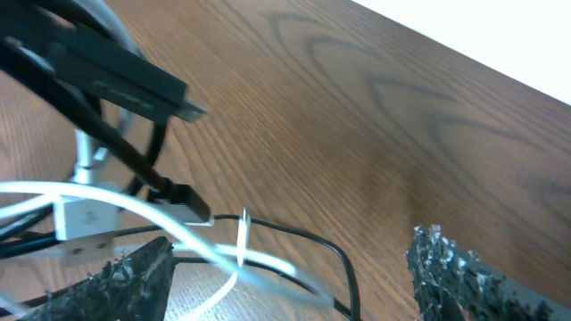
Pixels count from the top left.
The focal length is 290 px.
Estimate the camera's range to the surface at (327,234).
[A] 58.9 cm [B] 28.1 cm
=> B
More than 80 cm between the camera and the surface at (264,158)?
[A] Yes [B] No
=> B
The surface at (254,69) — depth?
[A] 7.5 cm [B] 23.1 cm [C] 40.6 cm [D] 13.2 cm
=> C
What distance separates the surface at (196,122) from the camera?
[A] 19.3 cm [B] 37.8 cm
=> B
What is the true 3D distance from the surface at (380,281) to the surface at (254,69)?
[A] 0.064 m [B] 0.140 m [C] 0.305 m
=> C
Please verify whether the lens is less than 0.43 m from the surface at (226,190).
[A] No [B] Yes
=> B
